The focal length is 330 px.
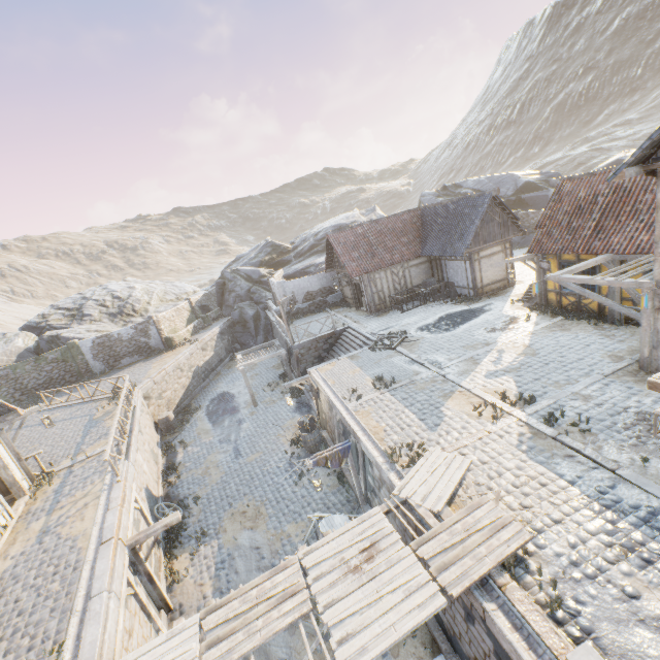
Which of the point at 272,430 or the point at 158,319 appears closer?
the point at 272,430

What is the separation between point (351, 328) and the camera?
2177 centimetres

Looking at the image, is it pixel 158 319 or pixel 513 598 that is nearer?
pixel 513 598

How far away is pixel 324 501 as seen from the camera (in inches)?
509

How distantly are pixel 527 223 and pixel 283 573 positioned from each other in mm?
33970

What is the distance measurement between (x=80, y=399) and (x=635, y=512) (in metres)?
27.6

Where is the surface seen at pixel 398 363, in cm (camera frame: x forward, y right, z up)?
(1512, 314, -154)

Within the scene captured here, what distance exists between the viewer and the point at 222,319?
3566cm

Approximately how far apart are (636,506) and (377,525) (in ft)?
16.9

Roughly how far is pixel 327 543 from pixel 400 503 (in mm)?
1950

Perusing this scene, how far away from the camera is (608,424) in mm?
8656

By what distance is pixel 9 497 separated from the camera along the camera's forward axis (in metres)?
12.8

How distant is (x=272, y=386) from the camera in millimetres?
24219

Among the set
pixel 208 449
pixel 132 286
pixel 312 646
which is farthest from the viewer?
pixel 132 286

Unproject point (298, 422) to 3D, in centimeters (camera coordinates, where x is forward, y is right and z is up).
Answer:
(1684, -161, -471)

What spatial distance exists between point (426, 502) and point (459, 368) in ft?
22.5

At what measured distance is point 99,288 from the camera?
1500 inches

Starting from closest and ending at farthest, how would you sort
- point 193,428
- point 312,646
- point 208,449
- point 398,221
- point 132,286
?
point 312,646, point 208,449, point 193,428, point 398,221, point 132,286

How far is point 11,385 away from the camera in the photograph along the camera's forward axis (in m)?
24.7

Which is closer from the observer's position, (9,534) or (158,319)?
(9,534)

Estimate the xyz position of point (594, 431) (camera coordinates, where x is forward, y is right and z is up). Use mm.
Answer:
(8555, 6857, -2633)

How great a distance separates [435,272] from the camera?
23.7m

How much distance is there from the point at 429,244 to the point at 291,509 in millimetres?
18082
